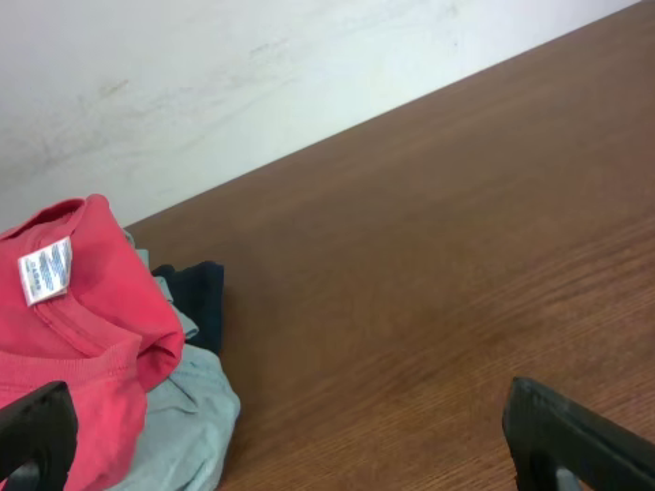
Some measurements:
point (85, 34) depth estimate ... 48 cm
less depth (point (68, 328) vs point (369, 247)) ... point (68, 328)
point (238, 393)-to-point (359, 201) depth gap ... 16 cm
